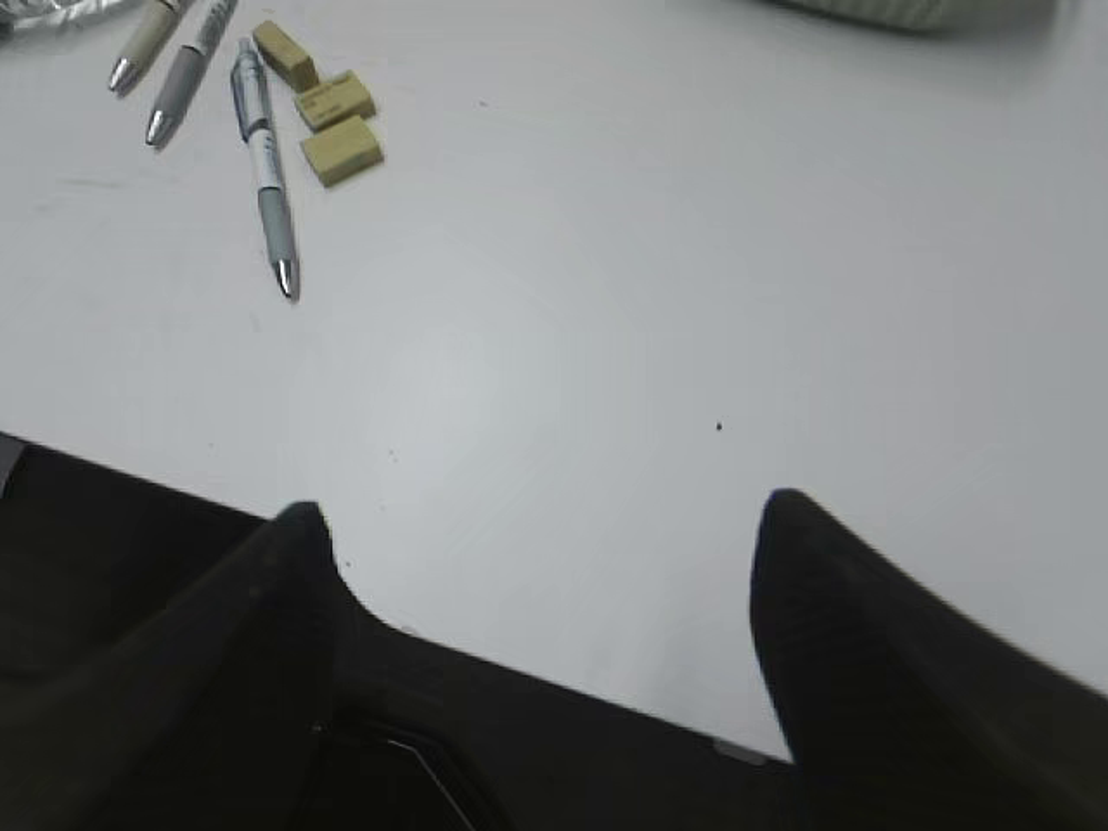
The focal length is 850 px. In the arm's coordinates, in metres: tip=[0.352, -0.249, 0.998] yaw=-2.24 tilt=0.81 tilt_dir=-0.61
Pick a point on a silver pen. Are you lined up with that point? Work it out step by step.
Silver pen: at (248, 77)
Spot straight below the gripper: (574, 666)
Offset right in the picture ≈ -0.148 m
Offset up in the picture ≈ 0.267 m
Picture right, in the arm's axes = (cos(yaw), sin(yaw)) = (cos(-2.24), sin(-2.24)) = (-0.620, -0.784)
Picture up, in the arm's axes = (-sin(yaw), cos(yaw)) = (0.784, -0.620)
Move = offset right · picture right + offset up · picture up = -0.148 · (-0.620, -0.784) + 0.267 · (0.784, -0.620) = (0.301, -0.050) m
New position = tip + move = (0.352, -0.249) + (0.301, -0.050) = (0.653, -0.299) m
Length of the move = √(0.301² + (-0.050)²) = 0.305 m
Lined up (within 0.02 m)? 0.305 ≥ 0.02, so no
